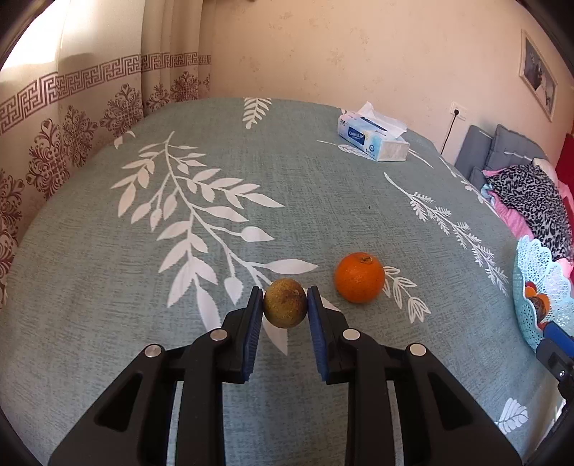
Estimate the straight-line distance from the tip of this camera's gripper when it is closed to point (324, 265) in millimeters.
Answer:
62

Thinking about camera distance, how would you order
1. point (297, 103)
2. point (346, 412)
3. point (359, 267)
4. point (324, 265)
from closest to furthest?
point (346, 412) → point (359, 267) → point (324, 265) → point (297, 103)

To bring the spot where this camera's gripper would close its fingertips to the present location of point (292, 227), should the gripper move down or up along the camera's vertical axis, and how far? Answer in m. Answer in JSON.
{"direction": "up", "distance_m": 0.044}

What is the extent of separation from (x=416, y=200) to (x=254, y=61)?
40.29 inches

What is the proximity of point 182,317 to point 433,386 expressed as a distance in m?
0.146

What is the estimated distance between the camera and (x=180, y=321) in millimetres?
131

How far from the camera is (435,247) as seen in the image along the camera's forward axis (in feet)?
0.713

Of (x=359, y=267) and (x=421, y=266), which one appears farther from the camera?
(x=421, y=266)

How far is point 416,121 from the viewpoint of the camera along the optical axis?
105.0 centimetres

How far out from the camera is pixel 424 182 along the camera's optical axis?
329mm

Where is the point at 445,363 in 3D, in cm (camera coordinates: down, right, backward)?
(10.2, 13.0, -12.1)

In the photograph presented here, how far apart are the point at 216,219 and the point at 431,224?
0.263m

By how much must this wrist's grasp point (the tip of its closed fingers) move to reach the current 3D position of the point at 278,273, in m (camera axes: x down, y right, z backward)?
(-0.006, -0.005, -0.041)

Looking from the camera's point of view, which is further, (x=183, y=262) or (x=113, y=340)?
(x=183, y=262)

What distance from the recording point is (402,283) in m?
0.177

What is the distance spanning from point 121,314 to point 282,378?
4.75 inches

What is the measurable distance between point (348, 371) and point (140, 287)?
15.2 cm

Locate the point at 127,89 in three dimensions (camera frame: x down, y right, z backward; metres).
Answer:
(-0.335, -0.355, -0.319)

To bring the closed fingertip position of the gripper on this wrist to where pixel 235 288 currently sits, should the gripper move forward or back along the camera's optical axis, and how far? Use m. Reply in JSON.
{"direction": "forward", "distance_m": 0.026}

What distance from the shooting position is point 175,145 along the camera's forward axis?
0.293 metres

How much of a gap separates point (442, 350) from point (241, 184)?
0.870 feet

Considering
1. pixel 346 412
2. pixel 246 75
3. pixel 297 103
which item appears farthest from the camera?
pixel 246 75

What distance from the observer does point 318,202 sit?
0.795ft

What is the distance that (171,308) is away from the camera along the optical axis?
5.35 inches

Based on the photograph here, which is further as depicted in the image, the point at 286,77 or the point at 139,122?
the point at 286,77

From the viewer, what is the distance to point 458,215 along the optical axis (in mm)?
281

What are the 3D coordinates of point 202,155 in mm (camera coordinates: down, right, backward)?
(-115, -116, -281)
